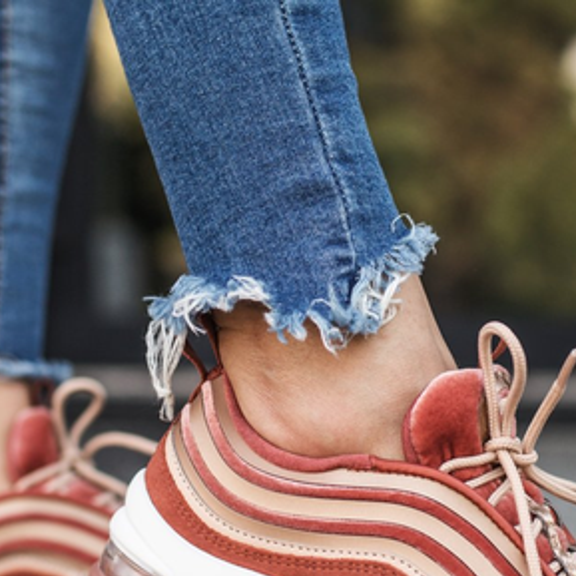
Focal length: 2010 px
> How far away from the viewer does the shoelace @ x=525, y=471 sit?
779 millimeters
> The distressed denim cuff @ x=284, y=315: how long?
108 millimeters
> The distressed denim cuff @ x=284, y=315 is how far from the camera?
759 millimeters
